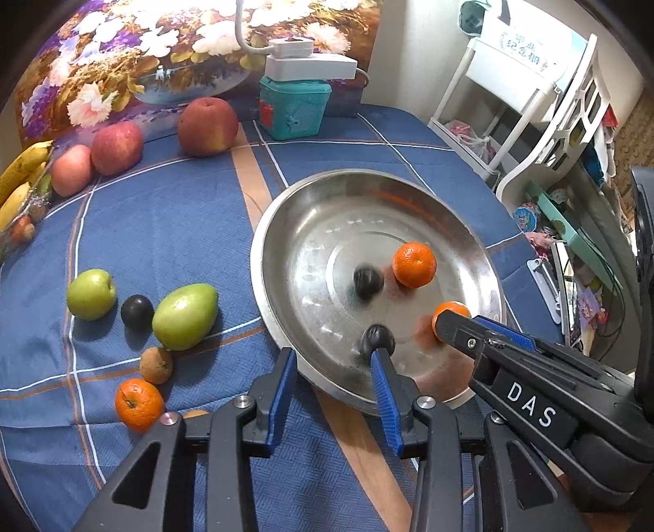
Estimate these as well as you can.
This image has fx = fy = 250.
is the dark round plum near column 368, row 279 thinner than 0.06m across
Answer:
Yes
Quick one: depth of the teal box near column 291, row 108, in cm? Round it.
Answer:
25cm
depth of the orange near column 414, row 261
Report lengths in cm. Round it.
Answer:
20cm
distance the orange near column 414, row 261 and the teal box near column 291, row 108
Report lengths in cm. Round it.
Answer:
23cm
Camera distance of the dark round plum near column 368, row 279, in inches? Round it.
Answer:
8in
